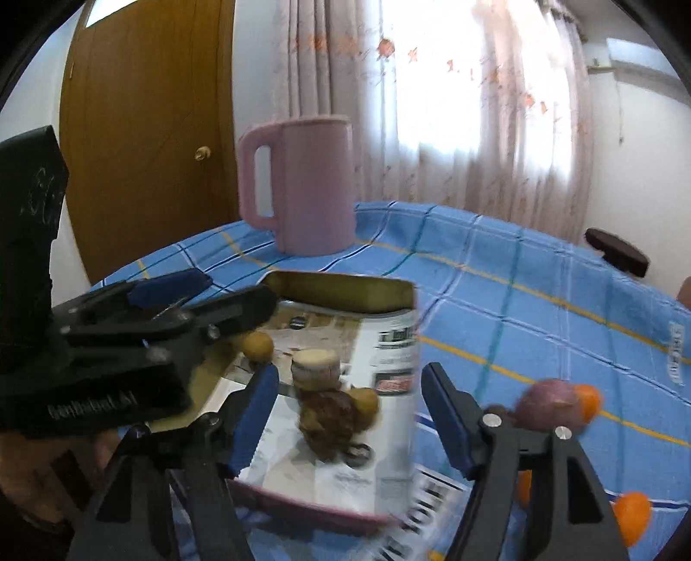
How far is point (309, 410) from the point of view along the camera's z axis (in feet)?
0.461

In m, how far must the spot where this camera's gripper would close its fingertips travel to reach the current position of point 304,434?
0.051

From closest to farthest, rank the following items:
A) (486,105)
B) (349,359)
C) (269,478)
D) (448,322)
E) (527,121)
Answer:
(269,478) → (349,359) → (448,322) → (486,105) → (527,121)

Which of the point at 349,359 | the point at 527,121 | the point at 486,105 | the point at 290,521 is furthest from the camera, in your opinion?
the point at 527,121

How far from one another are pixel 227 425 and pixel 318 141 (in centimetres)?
36.3

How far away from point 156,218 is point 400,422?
106.7cm

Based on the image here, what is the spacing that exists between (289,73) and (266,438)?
1022 millimetres

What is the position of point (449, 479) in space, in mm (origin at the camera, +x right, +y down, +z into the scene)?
(62, 112, 126)

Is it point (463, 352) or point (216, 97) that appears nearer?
point (463, 352)

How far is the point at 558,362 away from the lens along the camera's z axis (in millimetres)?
193

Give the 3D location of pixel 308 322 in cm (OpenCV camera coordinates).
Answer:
(-4.0, 2.5, 26.2)

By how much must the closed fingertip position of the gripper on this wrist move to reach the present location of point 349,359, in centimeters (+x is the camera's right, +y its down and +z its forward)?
(-0.1, 1.6, 9.0)

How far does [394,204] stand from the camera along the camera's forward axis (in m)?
0.458

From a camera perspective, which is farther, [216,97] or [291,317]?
[216,97]

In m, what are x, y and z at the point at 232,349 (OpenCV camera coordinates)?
(-0.100, 0.045, 0.212)

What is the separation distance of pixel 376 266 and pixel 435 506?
30.1 cm

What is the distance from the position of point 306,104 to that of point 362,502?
3.381 feet

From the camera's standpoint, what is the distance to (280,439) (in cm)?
15.5

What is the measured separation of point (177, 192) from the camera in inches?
31.72

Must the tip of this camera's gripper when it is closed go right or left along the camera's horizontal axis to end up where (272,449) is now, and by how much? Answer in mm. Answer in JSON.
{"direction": "left", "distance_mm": 51}

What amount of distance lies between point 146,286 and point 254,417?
119 millimetres

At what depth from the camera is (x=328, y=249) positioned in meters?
0.408

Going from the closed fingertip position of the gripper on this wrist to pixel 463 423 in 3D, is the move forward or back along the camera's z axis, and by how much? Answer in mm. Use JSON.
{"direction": "back", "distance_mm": 57}

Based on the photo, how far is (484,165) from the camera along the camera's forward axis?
1.106 m

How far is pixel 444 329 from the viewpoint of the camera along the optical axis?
0.816 feet

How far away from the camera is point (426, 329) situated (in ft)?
0.816

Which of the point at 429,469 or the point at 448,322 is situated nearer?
the point at 429,469
